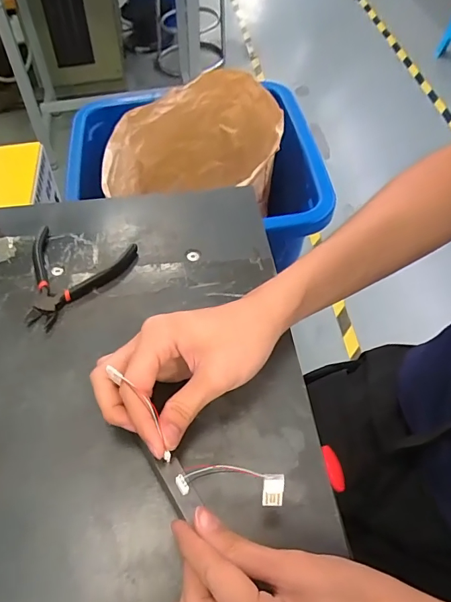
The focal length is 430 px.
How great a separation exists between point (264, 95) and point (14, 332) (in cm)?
71.0

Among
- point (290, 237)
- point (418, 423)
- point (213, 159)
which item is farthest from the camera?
point (213, 159)

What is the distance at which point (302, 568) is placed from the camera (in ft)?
0.685

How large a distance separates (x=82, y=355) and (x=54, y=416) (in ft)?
0.195

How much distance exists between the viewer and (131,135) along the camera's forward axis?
35.02 inches

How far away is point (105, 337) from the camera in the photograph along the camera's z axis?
35.9 cm

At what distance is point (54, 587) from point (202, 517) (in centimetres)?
10.8

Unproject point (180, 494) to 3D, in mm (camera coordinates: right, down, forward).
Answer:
(-28, 122, 252)

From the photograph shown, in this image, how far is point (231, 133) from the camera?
1030 millimetres

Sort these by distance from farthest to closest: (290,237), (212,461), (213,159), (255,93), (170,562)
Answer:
(213,159) > (255,93) > (290,237) > (212,461) > (170,562)

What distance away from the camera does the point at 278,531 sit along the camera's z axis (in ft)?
0.868

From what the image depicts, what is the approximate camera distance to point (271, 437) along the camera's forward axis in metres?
0.306

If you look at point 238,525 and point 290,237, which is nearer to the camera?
point 238,525

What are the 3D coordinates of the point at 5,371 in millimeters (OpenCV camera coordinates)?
(-181, 58, 327)

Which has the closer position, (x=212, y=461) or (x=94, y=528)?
(x=94, y=528)

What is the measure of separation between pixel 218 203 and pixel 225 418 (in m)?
0.260

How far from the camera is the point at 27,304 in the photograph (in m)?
0.376

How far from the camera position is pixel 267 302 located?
0.999 feet

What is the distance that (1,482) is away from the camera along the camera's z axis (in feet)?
0.876

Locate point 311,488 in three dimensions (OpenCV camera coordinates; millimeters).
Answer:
(59, 129, 286)

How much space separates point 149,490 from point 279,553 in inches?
3.95

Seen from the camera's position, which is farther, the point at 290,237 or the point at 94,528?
the point at 290,237

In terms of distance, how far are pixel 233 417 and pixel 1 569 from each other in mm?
190
